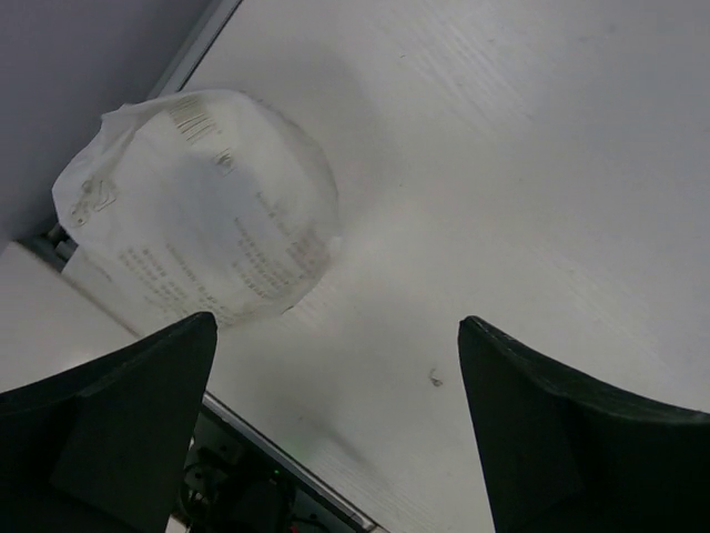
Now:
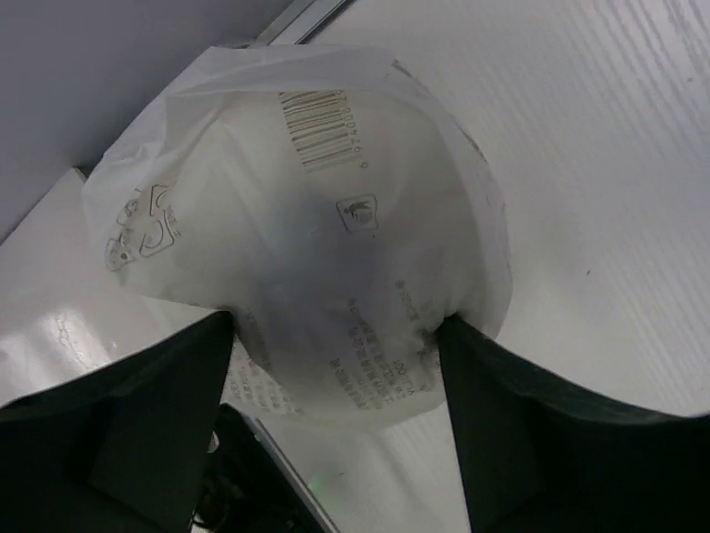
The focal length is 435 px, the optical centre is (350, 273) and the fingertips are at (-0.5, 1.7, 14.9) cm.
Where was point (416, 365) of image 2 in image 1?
[286, 256]
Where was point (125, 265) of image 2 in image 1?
[83, 224]
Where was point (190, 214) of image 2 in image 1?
[124, 181]
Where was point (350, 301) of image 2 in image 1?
[234, 219]
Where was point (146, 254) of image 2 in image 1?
[98, 209]
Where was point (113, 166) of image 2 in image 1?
[74, 167]
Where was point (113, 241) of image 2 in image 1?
[74, 206]
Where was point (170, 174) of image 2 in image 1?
[109, 164]
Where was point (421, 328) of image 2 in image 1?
[278, 222]
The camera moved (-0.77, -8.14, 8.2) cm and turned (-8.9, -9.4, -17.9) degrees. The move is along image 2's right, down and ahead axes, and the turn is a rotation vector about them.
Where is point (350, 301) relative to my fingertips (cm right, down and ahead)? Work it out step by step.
In image 1: (234, 219)
Lens distortion: small
With the camera's turn undone = (234, 219) rotated by (8.9, 9.4, 17.9) degrees = (337, 129)
Parallax in y = 129 − 301 = -172 px
Pixels from centre = 129 − 273 = -144 px
Depth = (focal length × move down − pixels from centre × move ahead) / parallax = (435 × (-8.14) − (-144) × 8.2) / (-172) = (-3540.9 − (-1180.8)) / (-172) = -2360.1 / (-172) = 13.7 cm
Right of the camera = (x − centre x) × depth / focal length = (350 − 350) × 13.7 / 435 = 0.0 cm
Down from the camera = (y − centre y) × depth / focal length = (301 − 273) × 13.7 / 435 = 0.9 cm
From the fingertips = (right, down, depth) − fingertips = (0.0, 0.9, 13.7) − (-0.5, 1.7, 14.9) = (0.5, -0.8, -1.2) cm
If I closed now, would that point be between the fingertips? maybe
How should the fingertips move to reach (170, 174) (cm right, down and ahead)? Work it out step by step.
In image 1: (109, 164)
Lens distortion: small
With the camera's turn undone = (109, 164) rotated by (8.9, 9.4, 17.9) degrees = (236, 41)
Parallax in y = 41 − 174 = -133 px
Pixels from centre = 41 − 273 = -232 px
Depth = (focal length × move down − pixels from centre × move ahead) / parallax = (435 × (-8.14) − (-232) × 8.2) / (-133) = (-3540.9 − (-1902.4)) / (-133) = -1638.5 / (-133) = 12.3 cm
Right of the camera = (x − centre x) × depth / focal length = (170 − 350) × 12.3 / 435 = -5.1 cm
Down from the camera = (y − centre y) × depth / focal length = (174 − 273) × 12.3 / 435 = -2.8 cm
From the fingertips = (right, down, depth) − fingertips = (-5.1, -2.8, 12.3) − (-0.5, 1.7, 14.9) = (-4.6, -4.5, -2.6) cm
If I closed now, would that point be between the fingertips? no
